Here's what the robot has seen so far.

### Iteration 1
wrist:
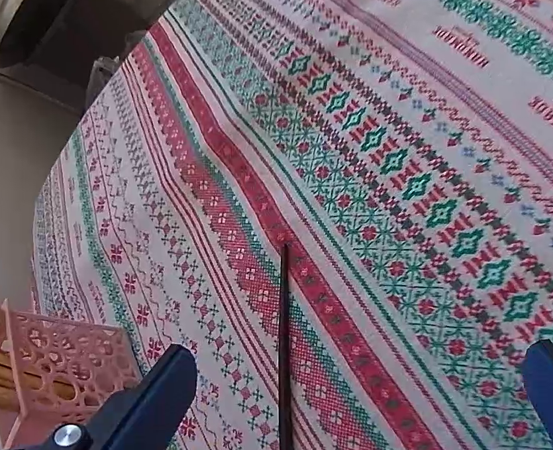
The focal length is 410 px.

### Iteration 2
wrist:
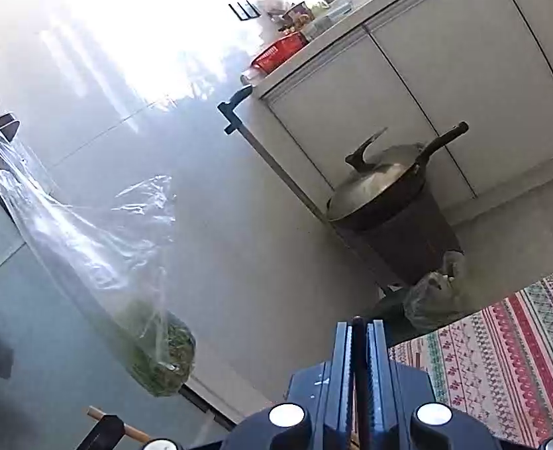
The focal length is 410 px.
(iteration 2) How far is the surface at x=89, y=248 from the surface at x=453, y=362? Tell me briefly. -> Around 52.3 cm.
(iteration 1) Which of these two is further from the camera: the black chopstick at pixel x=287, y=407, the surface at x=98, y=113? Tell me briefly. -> That would be the surface at x=98, y=113.
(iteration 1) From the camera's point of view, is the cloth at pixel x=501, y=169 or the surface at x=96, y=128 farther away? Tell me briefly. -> The surface at x=96, y=128.
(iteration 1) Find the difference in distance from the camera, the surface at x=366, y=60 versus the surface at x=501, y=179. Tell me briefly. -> Depth difference is 6.1 cm.
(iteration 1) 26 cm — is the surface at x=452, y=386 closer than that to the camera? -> Yes.
